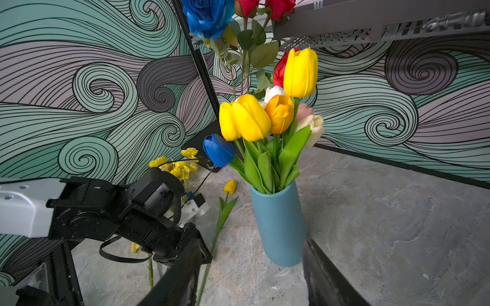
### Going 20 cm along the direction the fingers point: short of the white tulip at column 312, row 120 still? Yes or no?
No.

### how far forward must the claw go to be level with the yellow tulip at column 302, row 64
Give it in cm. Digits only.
12.1

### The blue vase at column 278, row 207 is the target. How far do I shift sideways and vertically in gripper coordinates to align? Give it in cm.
4.3 right, 10.2 down

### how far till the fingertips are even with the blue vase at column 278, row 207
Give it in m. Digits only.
0.138

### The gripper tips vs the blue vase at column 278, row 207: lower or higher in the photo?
Lower.

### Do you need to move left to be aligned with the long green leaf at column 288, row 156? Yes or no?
No.

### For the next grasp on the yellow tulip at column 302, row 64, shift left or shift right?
right

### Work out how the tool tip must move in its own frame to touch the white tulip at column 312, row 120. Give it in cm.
6.9 right, 3.0 up, 12.7 forward

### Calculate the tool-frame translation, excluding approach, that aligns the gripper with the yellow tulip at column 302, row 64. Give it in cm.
4.9 right, 8.4 up

